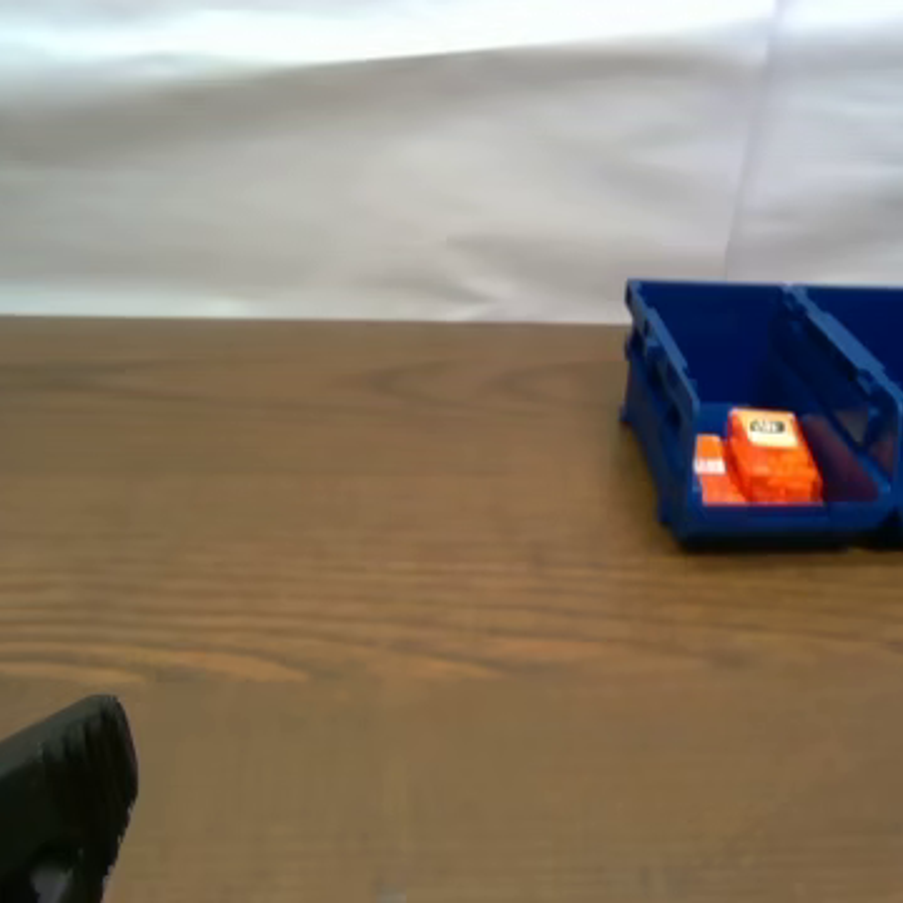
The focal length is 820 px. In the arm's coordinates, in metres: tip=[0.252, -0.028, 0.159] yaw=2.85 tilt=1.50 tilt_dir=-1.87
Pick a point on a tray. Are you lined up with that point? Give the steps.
Tray: at (776, 520)
Going straight down, the gripper lands: below the image
Offset right in the image ≈ 0.115 m
Offset up in the image ≈ 0.246 m
Image right, in the arm's axes = (cos(yaw), sin(yaw)) = (cos(2.85), sin(2.85)) = (-0.958, 0.287)
Image up, in the arm's axes = (-sin(yaw), cos(yaw)) = (-0.287, -0.958)
Move = offset right × image right + offset up × image up = 0.115 × (-0.958, 0.287) + 0.246 × (-0.287, -0.958) = (-0.181, -0.203) m
New position = tip + move = (0.252, -0.028) + (-0.181, -0.203) = (0.071, -0.231) m
Length of the move = √((-0.181)² + (-0.203)²) = 0.272 m
Lined up (within 0.02 m)? 0.272 ≥ 0.02, so no
